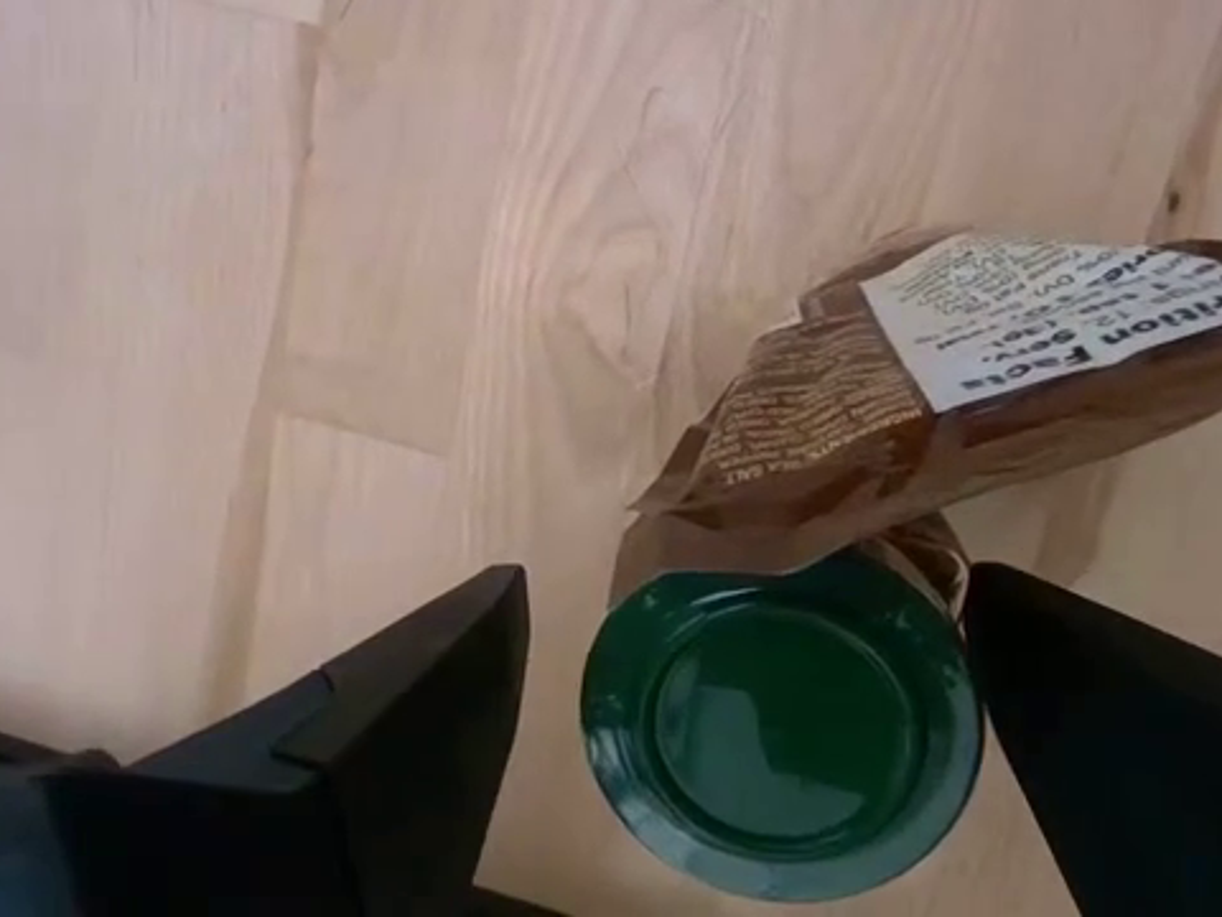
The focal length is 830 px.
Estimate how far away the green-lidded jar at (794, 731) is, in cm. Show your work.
Actual span ≈ 4.2 cm
Opposite edges: (588, 757), (979, 708)
Span in pixels = sqrt((979 - 588)^2 + (757 - 708)^2) = 394 px
Distance = focal length * actual span / span in pixels = 830 * 4.2 / 394 = 8.8 cm
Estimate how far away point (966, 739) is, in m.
0.09
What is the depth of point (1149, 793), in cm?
7.1
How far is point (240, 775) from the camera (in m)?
0.06
